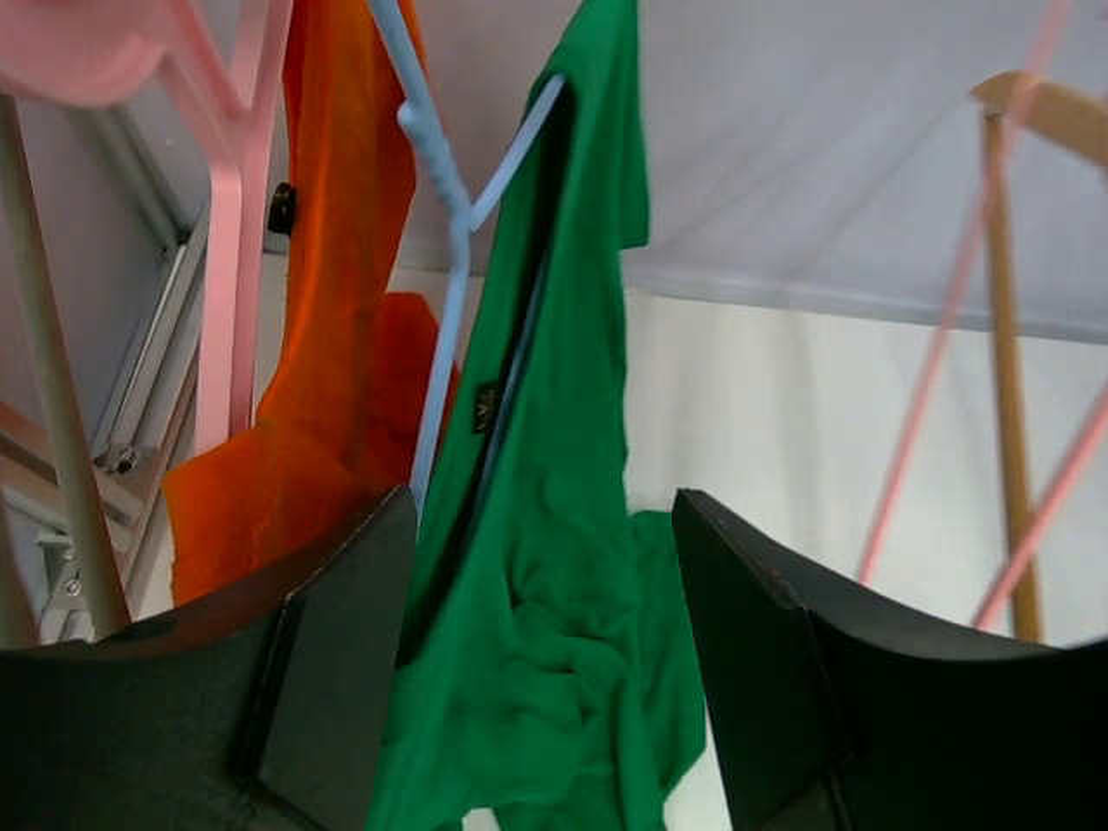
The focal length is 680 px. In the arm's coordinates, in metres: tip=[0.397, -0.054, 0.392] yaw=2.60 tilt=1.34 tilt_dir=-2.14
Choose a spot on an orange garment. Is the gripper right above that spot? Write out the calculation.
Orange garment: at (239, 518)
Where the gripper would land: (493, 675)
Gap right in the image ≈ -0.065 m
Gap up in the image ≈ -0.005 m (as if seen from straight overhead; perspective puts the point's pixel above the landing spot)
Image right, in the arm's axes = (cos(yaw), sin(yaw)) = (cos(2.60), sin(2.60)) = (-0.857, 0.516)
Image up, in the arm's axes = (-sin(yaw), cos(yaw)) = (-0.516, -0.857)
Move = gap right * image right + gap up * image up = -0.065 * (-0.857, 0.516) + (-0.005) * (-0.516, -0.857) = (0.058, -0.029) m
Target = tip + move = (0.397, -0.054) + (0.058, -0.029) = (0.455, -0.083) m
Length of the move = sqrt(0.058^2 + (-0.029)^2) = 0.065 m
Lined up (within 0.02 m)? 0.065 >= 0.02, so no
